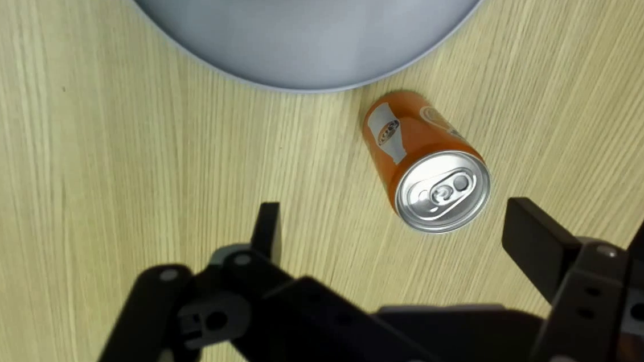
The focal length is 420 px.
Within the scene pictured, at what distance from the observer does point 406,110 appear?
0.27 meters

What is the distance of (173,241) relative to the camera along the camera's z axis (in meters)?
0.35

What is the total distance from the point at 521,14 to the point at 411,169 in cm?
15.0

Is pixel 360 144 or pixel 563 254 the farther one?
pixel 360 144

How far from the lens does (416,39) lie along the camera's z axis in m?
0.28

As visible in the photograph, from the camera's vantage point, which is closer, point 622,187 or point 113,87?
point 113,87

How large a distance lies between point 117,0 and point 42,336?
321mm

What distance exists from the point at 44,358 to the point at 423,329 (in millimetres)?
451

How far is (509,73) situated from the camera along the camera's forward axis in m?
0.30

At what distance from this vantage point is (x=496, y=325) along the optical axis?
94 mm

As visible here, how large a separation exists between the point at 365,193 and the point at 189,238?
0.15 m

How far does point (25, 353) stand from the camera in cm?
39.9

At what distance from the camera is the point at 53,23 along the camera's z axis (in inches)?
10.44

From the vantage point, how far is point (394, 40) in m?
0.28

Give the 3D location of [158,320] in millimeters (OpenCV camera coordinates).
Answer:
(-36, 31, 91)

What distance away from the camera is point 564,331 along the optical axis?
0.08 metres

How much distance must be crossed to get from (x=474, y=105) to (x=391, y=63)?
73 mm

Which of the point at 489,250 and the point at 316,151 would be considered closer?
the point at 316,151

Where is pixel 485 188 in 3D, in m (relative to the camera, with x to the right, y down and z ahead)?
(0.090, 0.004, 0.232)

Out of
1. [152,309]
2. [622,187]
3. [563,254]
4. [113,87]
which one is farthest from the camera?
[622,187]

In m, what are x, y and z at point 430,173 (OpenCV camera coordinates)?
(0.058, -0.004, 0.225)

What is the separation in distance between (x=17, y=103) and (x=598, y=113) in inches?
16.66

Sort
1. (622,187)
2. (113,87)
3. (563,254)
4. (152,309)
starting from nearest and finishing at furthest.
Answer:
(152,309), (563,254), (113,87), (622,187)
